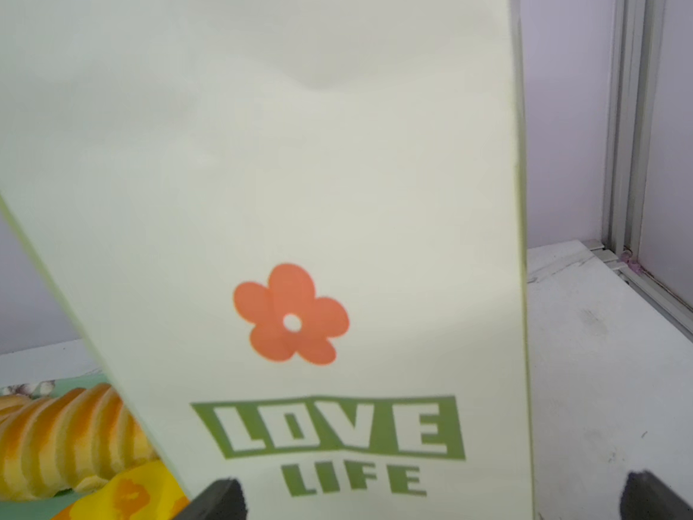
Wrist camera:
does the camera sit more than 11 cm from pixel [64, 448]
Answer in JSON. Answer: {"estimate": true}
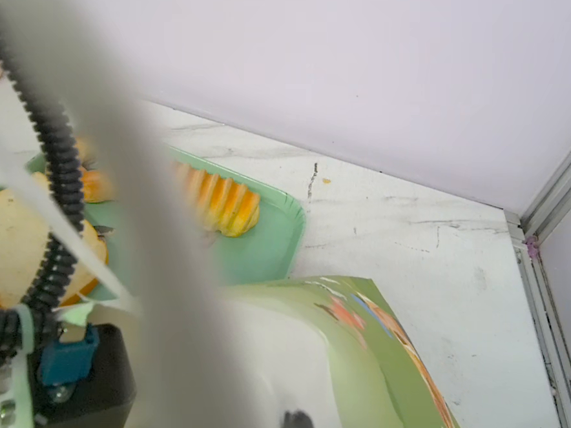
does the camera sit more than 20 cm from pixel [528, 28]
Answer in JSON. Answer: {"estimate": true}
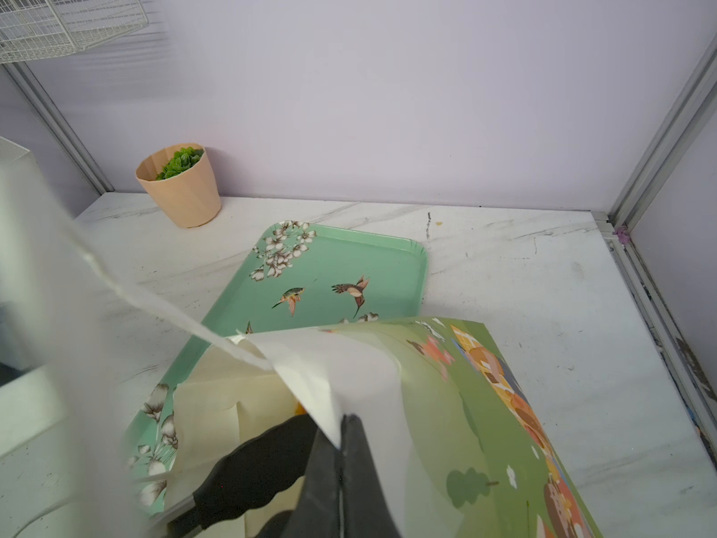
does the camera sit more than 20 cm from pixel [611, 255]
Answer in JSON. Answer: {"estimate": true}
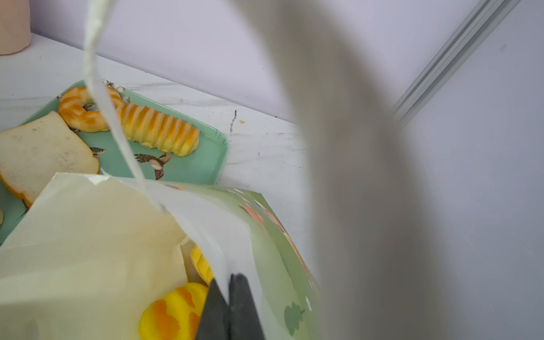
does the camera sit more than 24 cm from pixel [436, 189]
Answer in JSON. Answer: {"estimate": true}
